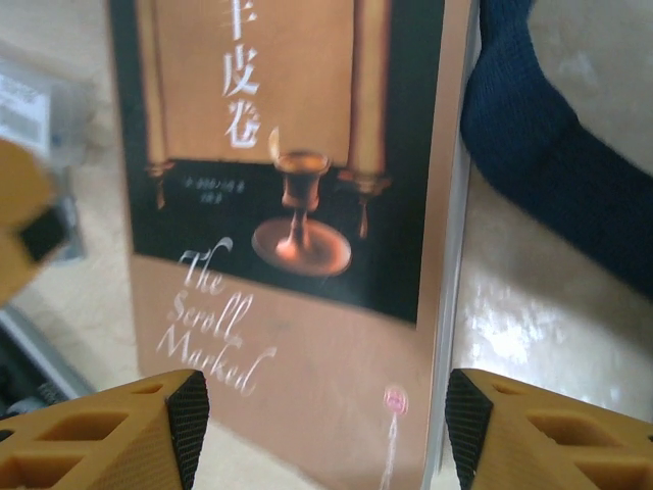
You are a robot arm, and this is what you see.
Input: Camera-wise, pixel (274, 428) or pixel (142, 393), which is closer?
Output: Pixel (142, 393)
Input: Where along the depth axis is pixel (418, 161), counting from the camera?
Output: 105 mm
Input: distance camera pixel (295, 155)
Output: 126 mm
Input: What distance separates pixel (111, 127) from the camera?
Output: 191 mm
